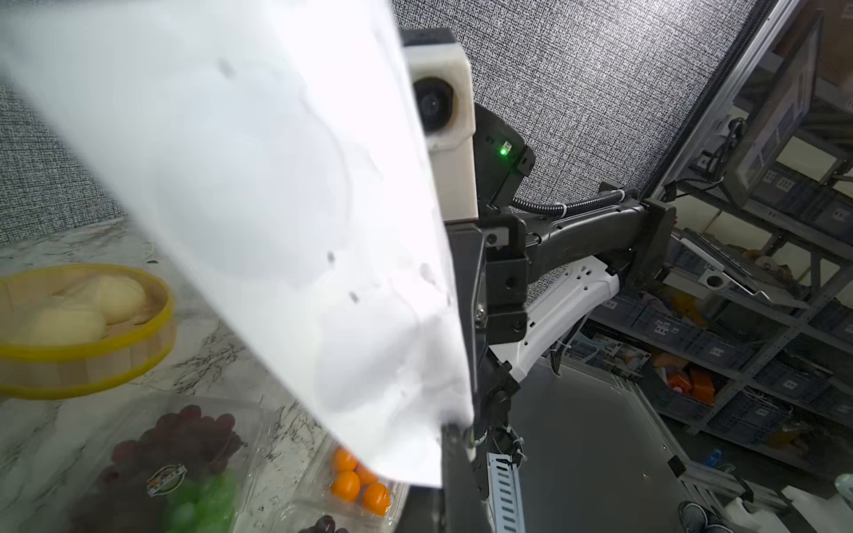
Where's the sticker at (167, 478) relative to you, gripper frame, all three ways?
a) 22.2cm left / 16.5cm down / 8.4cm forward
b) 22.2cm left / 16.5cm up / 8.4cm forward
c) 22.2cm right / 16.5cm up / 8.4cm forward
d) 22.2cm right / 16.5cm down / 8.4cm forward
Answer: a)
